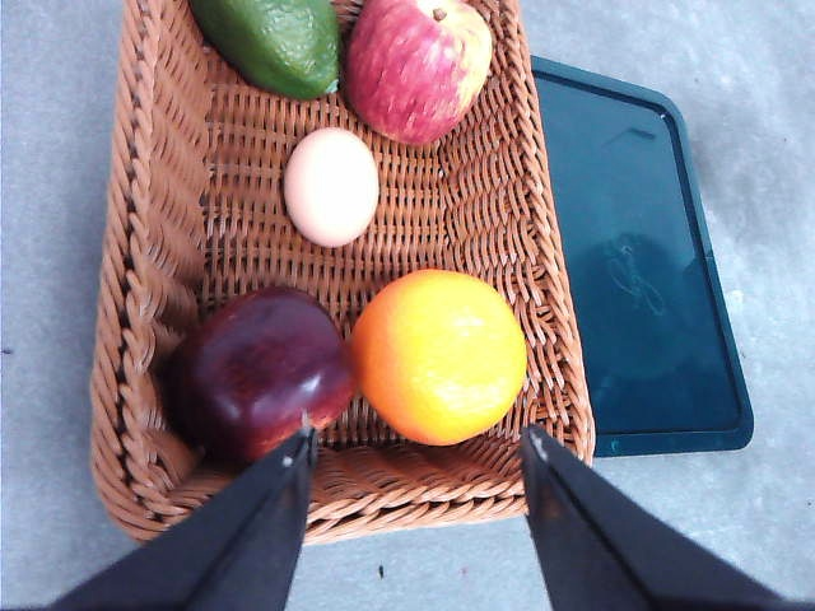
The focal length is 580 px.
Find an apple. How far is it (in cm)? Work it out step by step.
Location: (420, 54)
Edge pixels: (345, 72), (487, 72)
Span in pixels = 487 - 345 = 142 px
Real span ≈ 7.1 cm
Depth = focal length × real span / span in pixels = 580 × 7.1 / 142 = 29.0 cm
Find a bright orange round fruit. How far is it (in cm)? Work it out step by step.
Location: (437, 340)
Edge pixels: (401, 279), (478, 433)
Span in pixels = √((478 - 401)² + (433 - 279)²) = 172 px
Real span ≈ 7.3 cm
Depth = focal length × real span / span in pixels = 580 × 7.3 / 172 = 24.6 cm
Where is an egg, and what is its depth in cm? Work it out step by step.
Location: (329, 178)
Edge pixels: (331, 127), (331, 247)
Span in pixels = 247 - 127 = 120 px
Real span ≈ 5.7 cm
Depth = focal length × real span / span in pixels = 580 × 5.7 / 120 = 27.6 cm
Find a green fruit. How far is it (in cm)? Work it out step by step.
Location: (282, 43)
Edge pixels: (217, 49), (338, 49)
Span in pixels = 338 - 217 = 121 px
Real span ≈ 6.0 cm
Depth = focal length × real span / span in pixels = 580 × 6.0 / 121 = 28.8 cm
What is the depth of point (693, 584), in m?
0.072
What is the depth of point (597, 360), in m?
0.357
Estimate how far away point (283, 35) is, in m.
0.266
